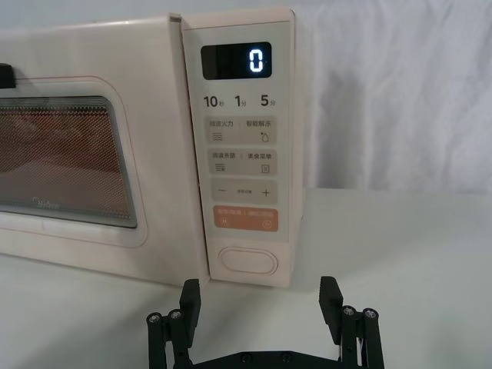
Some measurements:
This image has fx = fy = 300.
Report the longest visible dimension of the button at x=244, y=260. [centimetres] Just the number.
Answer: 5.6
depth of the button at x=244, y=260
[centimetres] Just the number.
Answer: 29.0
